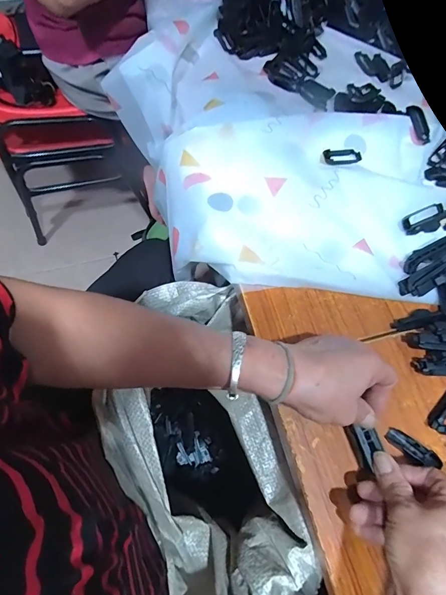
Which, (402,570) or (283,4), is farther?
(283,4)

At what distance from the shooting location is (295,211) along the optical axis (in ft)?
1.389

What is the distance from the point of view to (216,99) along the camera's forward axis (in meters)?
0.469

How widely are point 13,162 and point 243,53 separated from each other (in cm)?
56.0

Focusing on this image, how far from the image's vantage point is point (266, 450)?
1.365 feet

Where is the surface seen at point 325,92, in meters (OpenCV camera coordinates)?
(0.151, -0.302, 0.527)

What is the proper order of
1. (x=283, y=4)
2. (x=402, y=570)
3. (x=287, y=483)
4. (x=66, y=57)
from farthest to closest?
1. (x=66, y=57)
2. (x=283, y=4)
3. (x=287, y=483)
4. (x=402, y=570)

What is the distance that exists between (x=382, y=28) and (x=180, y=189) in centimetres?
42.5

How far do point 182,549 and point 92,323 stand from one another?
30.6 centimetres

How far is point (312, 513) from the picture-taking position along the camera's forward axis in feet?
1.078

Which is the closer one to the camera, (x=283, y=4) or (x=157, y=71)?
(x=157, y=71)

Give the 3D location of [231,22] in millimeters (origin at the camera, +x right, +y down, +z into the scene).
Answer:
(13, -427, 556)

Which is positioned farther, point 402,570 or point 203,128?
point 203,128

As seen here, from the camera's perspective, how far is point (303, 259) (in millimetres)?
408

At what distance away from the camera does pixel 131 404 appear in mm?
431

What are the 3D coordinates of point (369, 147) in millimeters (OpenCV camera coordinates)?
(195, -200, 476)

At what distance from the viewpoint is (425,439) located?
1.172 feet

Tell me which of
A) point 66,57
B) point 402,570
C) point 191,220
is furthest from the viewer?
point 66,57

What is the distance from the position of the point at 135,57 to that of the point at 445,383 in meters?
0.555

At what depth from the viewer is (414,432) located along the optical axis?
0.359 m

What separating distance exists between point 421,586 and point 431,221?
0.377 meters

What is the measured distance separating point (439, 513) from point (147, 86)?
1.885 ft

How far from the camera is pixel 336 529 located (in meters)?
0.325
